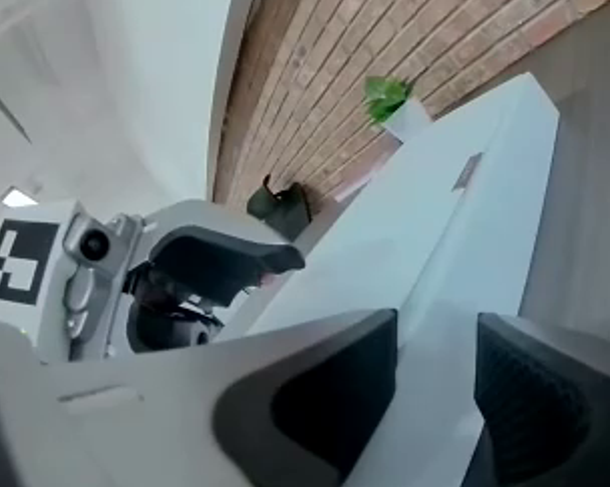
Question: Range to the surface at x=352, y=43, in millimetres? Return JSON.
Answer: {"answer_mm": 731}

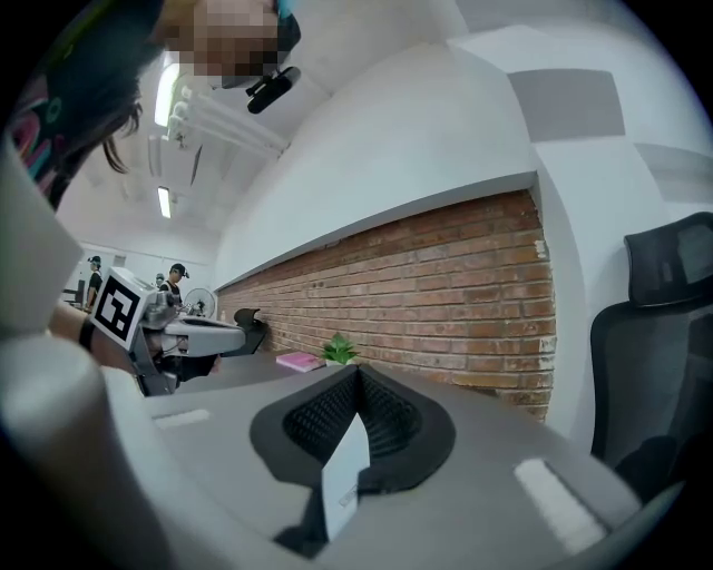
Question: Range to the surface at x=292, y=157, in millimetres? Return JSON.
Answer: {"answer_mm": 1351}

